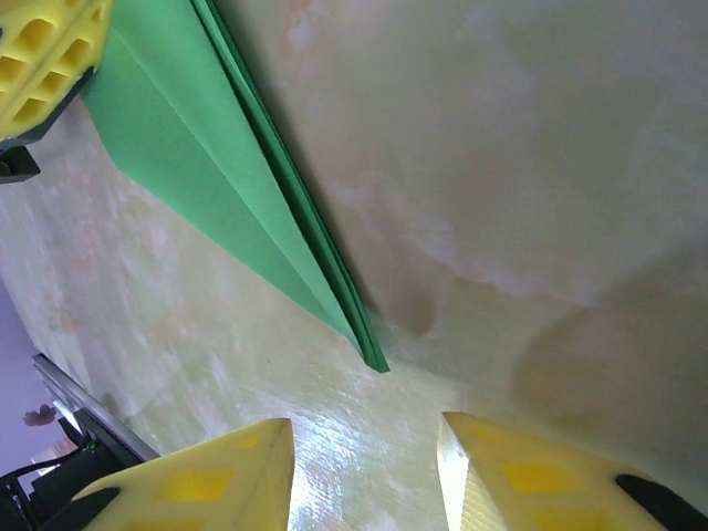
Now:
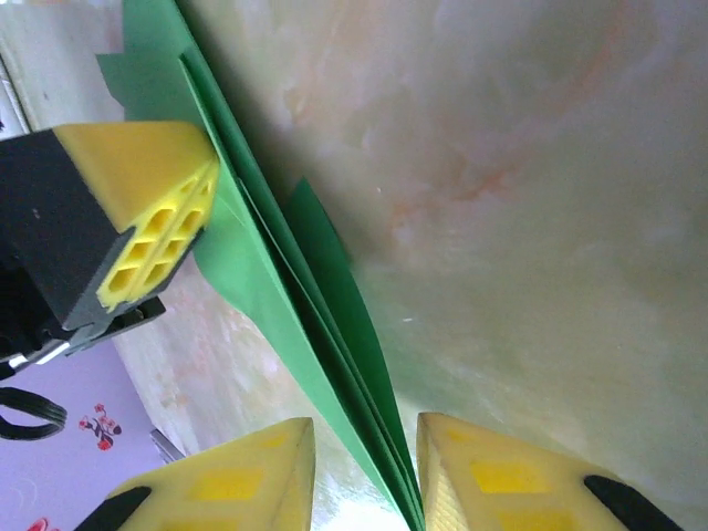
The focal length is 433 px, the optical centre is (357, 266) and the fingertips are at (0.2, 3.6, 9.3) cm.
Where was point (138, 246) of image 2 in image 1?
[6, 61]
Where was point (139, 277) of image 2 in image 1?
[7, 107]
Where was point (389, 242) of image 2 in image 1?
[284, 49]
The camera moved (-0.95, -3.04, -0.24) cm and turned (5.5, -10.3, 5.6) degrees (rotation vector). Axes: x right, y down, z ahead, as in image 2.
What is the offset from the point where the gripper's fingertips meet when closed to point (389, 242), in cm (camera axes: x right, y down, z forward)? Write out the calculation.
In image 1: (284, 49)
Lens distortion: small
Without the rotation = (284, 49) rotated by (-5.5, 10.3, -5.6) degrees = (346, 106)
Shift in y = 106 - 242 = -136 px
Pixels from centre = 106 - 266 = -160 px
Depth = (focal length * move down - pixels from centre * move ahead) / shift = (433 * (-3.04) - (-160) * (-0.24)) / (-136) = (-1316.32 - 38.4) / (-136) = -1354.72 / (-136) = 10.0 cm
Right of the camera = (x - centre x) * depth / focal length = (389 - 357) * 10.0 / 433 = 0.7 cm
Down from the camera = (y - centre y) * depth / focal length = (242 - 266) * 10.0 / 433 = -0.6 cm
Offset = (right, down, depth) - fingertips = (0.7, -0.6, 10.0) - (0.2, 3.6, 9.3) = (0.5, -4.2, 0.7) cm
Would the fingertips close on that exact spot? no
